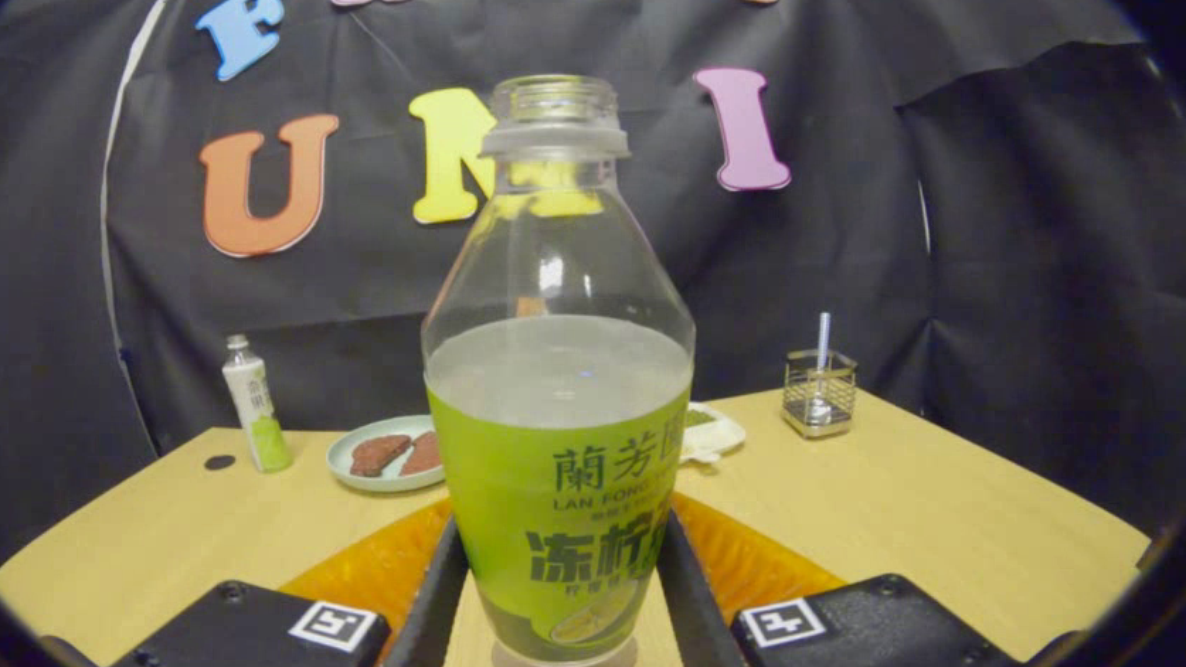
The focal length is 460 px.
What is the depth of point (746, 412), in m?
0.615
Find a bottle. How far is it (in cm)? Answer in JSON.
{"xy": [556, 332], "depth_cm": 8.3}
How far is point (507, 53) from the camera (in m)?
0.687
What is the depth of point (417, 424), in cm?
63.0
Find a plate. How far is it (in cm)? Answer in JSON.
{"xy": [411, 424], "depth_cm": 62.9}
